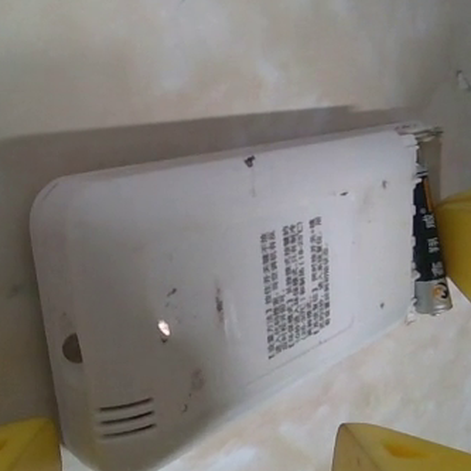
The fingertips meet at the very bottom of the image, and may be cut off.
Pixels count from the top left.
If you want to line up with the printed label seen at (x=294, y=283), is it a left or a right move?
right
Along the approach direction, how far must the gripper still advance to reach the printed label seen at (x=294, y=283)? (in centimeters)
2.8
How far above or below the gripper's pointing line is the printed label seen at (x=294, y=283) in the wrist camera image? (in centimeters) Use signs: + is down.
-1.6
